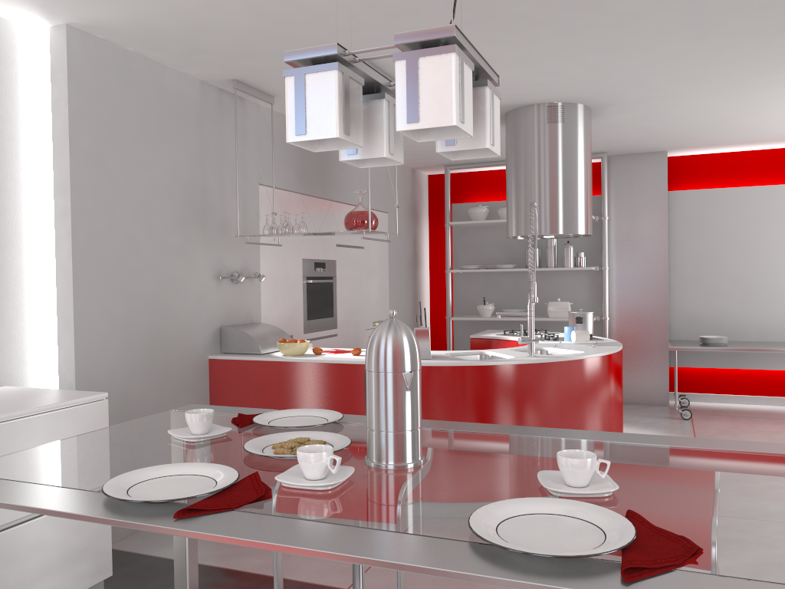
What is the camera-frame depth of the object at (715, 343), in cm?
643.0
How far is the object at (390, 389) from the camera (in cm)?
128.2
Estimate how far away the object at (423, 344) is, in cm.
395.7
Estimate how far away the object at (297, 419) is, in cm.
163.1
